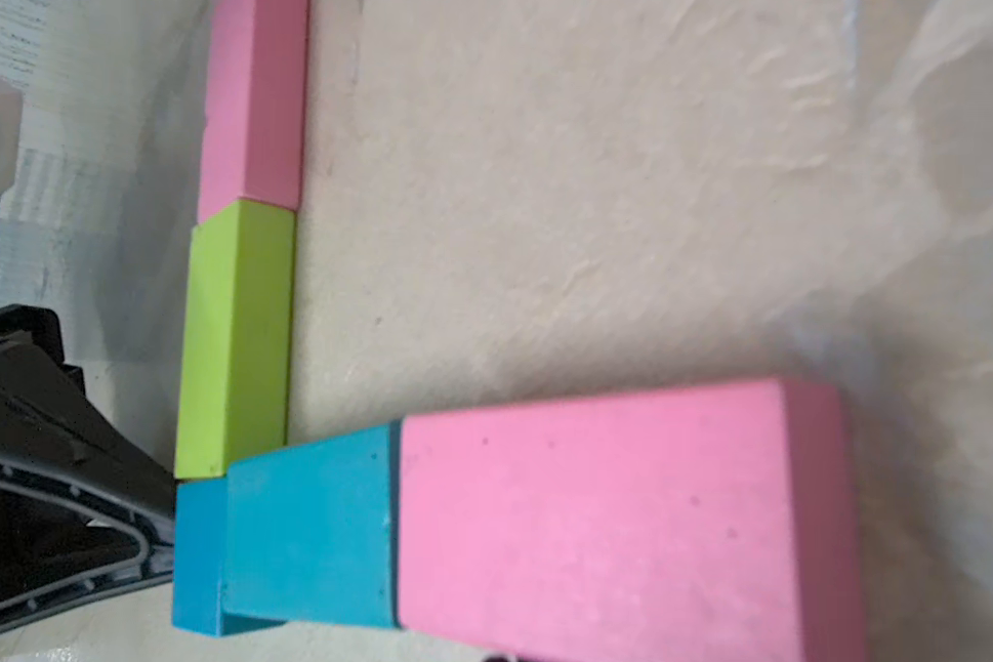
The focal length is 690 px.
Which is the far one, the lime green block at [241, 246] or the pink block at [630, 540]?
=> lime green block
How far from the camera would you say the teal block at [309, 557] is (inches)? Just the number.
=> 4.7
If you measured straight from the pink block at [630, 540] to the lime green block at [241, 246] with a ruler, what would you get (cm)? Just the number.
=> 12.3
